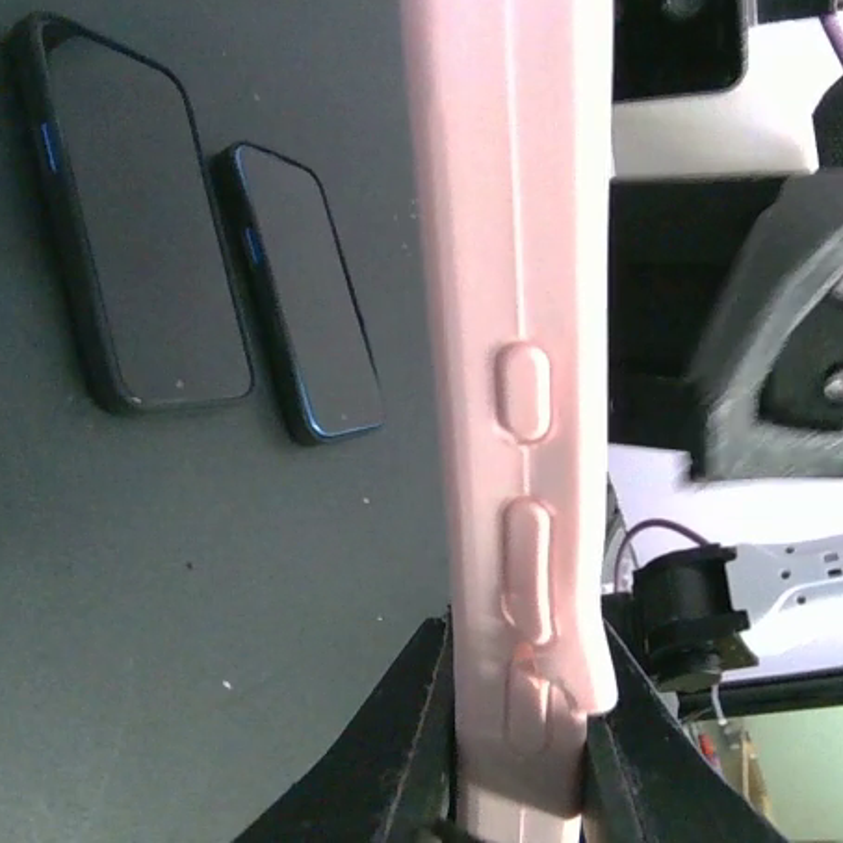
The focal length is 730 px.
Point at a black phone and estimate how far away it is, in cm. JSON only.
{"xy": [127, 188], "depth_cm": 27.3}
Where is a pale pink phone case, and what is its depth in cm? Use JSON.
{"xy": [507, 30], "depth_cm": 5.0}
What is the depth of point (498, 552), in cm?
6.3
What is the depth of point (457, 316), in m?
0.06
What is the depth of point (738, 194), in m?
0.16
